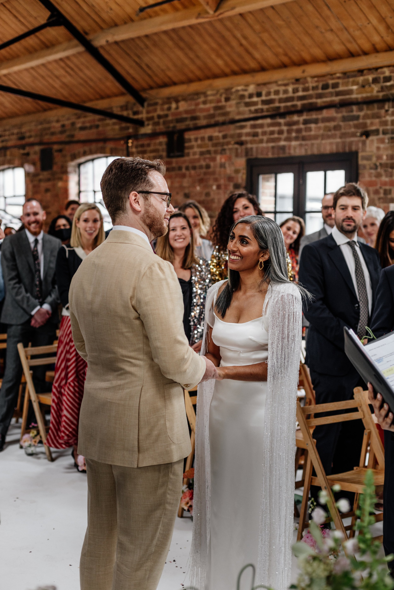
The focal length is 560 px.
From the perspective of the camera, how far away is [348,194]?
11.6 ft

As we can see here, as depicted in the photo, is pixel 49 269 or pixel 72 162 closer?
pixel 49 269

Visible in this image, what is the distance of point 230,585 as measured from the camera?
2229 mm

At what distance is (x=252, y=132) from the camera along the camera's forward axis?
26.0 ft

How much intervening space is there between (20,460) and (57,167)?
7145 millimetres

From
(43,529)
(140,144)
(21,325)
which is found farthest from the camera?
(140,144)

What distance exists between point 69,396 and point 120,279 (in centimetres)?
256

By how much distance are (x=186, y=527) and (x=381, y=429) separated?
4.56 feet

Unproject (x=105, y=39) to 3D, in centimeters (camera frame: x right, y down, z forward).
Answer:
(-129, -363, 791)

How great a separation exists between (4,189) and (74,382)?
8.80 m

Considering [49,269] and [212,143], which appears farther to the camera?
[212,143]

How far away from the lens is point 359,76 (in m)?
6.92

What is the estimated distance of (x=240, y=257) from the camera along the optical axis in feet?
7.53

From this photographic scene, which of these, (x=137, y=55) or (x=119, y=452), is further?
(x=137, y=55)

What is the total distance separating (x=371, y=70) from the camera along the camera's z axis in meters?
6.84

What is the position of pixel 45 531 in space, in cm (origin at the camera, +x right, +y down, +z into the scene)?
(-86, 135, 319)

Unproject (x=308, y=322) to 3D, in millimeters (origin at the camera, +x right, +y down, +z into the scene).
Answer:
(987, 243, 4934)

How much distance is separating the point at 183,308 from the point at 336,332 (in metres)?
1.78

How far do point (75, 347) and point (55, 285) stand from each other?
2.92 m

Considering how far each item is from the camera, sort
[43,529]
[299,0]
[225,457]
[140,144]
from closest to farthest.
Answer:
1. [225,457]
2. [43,529]
3. [299,0]
4. [140,144]

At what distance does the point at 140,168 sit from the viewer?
1.81 m

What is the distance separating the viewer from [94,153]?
978 centimetres

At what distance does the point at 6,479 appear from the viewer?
395 cm
